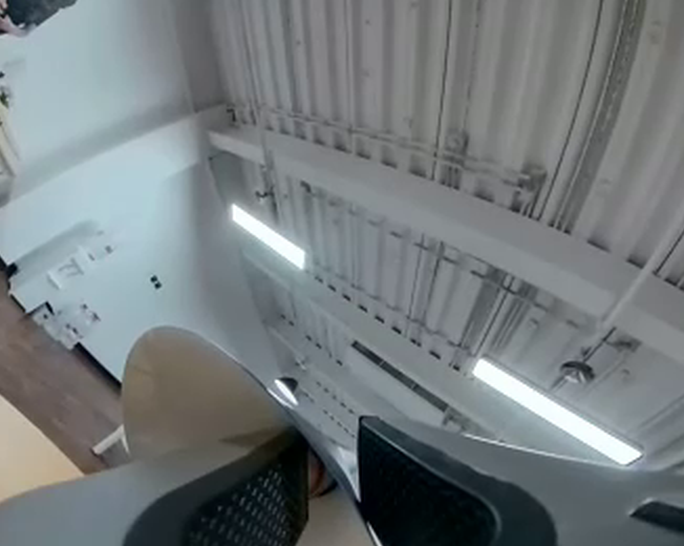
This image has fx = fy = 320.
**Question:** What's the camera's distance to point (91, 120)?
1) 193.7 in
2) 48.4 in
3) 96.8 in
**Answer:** 3) 96.8 in

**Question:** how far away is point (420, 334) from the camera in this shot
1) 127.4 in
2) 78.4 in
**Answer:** 1) 127.4 in

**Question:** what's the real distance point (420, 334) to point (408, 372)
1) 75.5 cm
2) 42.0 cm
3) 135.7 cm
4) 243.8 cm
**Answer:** 2) 42.0 cm

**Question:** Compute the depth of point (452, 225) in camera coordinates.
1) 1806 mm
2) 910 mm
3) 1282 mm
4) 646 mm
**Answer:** 1) 1806 mm

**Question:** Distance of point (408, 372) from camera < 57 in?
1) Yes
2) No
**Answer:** 2) No

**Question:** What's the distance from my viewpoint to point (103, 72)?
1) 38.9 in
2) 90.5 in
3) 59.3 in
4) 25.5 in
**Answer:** 2) 90.5 in

